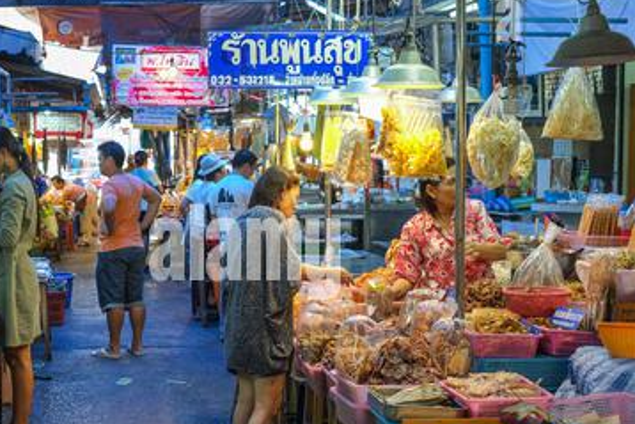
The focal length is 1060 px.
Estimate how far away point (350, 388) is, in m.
5.16
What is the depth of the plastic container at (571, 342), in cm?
563.7
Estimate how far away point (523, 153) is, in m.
7.54
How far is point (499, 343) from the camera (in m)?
5.62
